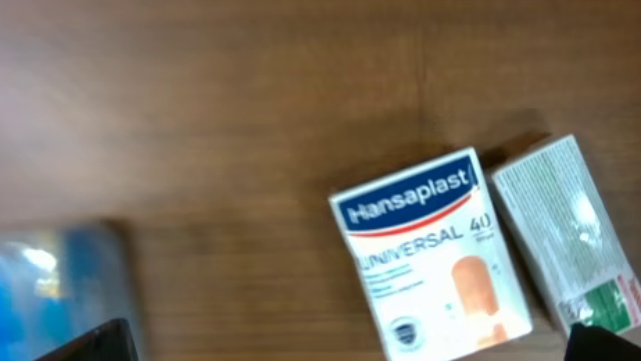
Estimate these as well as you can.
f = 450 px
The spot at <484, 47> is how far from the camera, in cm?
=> 26cm
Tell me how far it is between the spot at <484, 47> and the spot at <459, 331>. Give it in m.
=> 0.16m
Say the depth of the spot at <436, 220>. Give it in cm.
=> 23cm
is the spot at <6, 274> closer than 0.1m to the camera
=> no
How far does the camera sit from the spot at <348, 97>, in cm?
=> 27cm
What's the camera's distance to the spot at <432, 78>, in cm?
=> 26cm
